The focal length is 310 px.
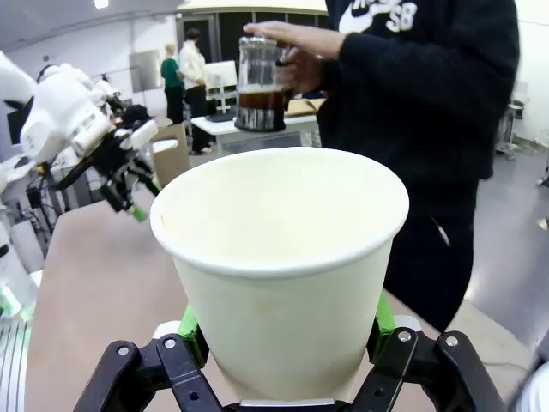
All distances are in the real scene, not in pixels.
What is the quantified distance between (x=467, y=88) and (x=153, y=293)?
0.585 m

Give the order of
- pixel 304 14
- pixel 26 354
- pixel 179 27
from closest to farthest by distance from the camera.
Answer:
pixel 26 354
pixel 179 27
pixel 304 14

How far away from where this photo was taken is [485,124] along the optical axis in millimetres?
346

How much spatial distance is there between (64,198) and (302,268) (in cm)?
263.2

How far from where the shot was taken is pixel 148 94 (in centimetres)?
563.0

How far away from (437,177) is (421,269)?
0.577 feet

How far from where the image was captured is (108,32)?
481.3cm

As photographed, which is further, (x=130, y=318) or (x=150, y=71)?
(x=150, y=71)

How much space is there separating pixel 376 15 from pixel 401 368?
0.537 m

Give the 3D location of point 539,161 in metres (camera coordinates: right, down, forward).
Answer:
(4.232, -0.821, 3.631)

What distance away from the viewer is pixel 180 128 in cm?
69.7

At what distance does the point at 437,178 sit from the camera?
0.427 metres

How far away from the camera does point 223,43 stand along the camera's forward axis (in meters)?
5.975

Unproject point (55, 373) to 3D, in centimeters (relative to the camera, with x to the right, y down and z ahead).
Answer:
(-33.3, 24.4, 34.7)

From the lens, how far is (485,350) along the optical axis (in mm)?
1188

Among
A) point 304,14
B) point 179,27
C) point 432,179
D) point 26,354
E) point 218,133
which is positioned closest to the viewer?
point 432,179

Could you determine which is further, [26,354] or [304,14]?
[304,14]

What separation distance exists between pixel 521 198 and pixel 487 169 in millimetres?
3217

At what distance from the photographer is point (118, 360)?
0.085 m

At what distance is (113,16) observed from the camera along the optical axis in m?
4.659

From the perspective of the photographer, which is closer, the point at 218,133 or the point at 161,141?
the point at 161,141

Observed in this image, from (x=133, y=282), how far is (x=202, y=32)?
6.602 meters

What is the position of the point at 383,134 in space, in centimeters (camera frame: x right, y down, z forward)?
(17.3, -12.5, 46.6)
